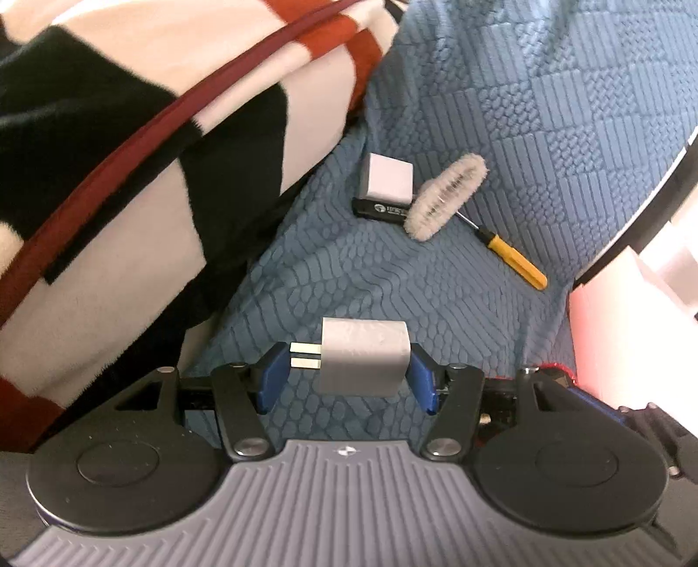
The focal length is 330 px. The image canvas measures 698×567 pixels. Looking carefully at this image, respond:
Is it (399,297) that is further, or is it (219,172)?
(399,297)

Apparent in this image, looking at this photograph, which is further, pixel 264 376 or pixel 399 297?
pixel 399 297

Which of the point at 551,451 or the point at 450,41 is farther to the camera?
the point at 450,41

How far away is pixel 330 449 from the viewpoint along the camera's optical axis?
0.198 ft

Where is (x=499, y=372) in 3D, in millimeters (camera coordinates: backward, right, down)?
(-257, 136, 88)

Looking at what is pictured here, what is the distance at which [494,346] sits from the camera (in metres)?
0.273

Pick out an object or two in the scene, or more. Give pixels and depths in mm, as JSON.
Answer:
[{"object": "white plastic wall charger", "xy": [362, 355], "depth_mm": 130}, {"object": "black flat bar", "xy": [379, 211], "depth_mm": 321}, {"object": "fluffy white brush", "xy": [445, 196], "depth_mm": 323}, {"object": "white cube box", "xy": [385, 178], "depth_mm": 323}, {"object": "yellow-handled screwdriver", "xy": [515, 260], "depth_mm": 356}, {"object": "blue textured bedspread", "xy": [545, 109], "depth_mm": 257}]

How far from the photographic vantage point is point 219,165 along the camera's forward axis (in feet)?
0.513

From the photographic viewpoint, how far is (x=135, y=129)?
0.095m

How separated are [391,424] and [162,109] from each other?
22.5cm

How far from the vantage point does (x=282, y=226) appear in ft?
0.901

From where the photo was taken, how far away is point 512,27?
198mm

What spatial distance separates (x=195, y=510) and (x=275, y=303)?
0.193 metres

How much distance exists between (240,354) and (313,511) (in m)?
0.176

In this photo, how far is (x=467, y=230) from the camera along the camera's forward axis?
369mm

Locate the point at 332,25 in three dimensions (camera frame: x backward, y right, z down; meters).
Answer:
(-0.192, -0.011, -0.187)

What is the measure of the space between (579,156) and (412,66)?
0.679ft

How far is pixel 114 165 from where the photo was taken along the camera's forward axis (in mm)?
92
